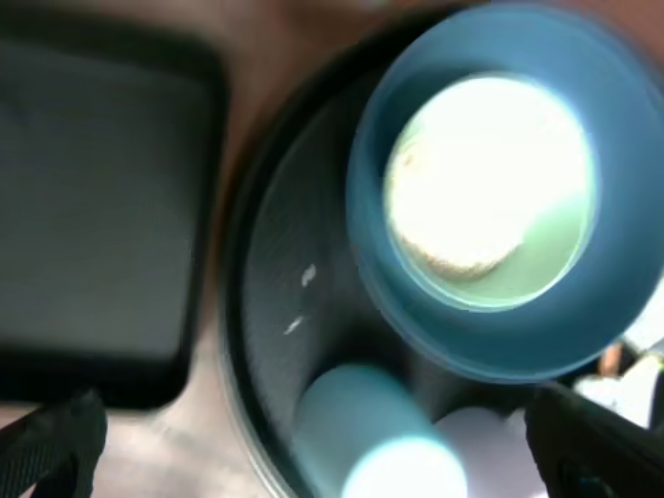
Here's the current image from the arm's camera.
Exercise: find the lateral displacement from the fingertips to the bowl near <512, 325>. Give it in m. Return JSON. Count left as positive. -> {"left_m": -0.120}
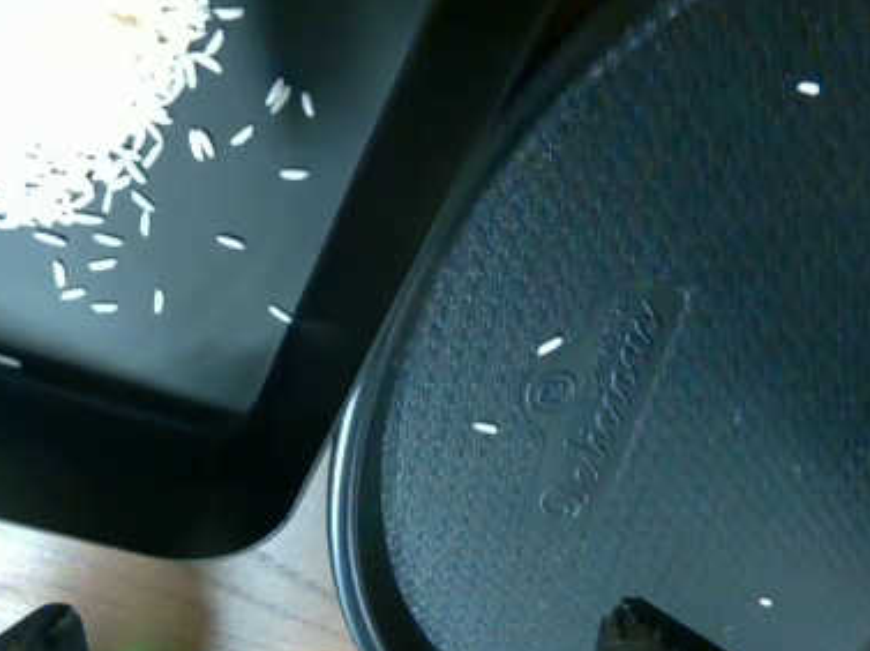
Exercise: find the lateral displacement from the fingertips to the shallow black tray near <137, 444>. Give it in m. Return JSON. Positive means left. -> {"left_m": 0.055}
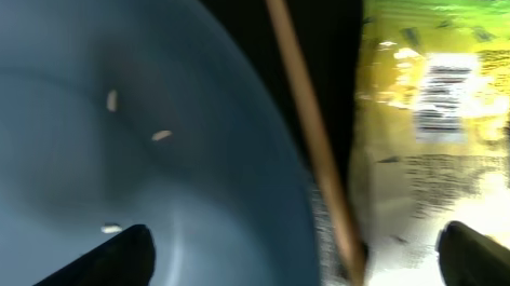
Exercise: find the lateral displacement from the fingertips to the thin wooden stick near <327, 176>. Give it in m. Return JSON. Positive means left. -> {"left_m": -0.011}
